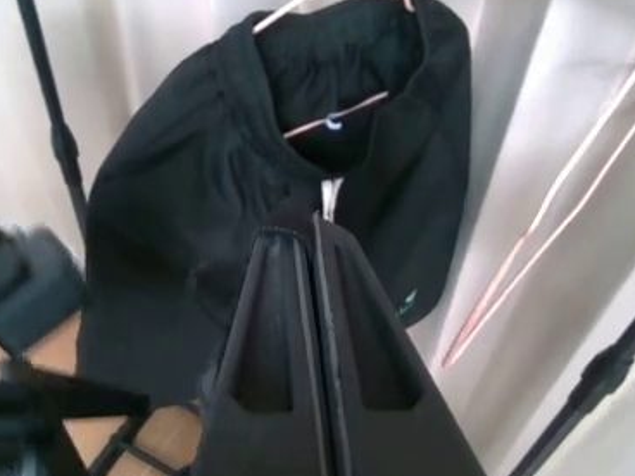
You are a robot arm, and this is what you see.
Input: Estimate how far from the lens point 516,121 is. No need to be exact.
Output: 68 cm
Input: Estimate the distance between the camera and point 506,81. No need to be exact.
Output: 67 cm
Input: Which has the lower depth value, point 40,42 or point 257,111?
Output: Point 257,111
Input: I want to know how far point 590,187 is from the camera. No need to be exact.
Output: 74 cm
Input: So how far away from us is point 608,361 in this picture? No need to be exact.
Output: 58 cm
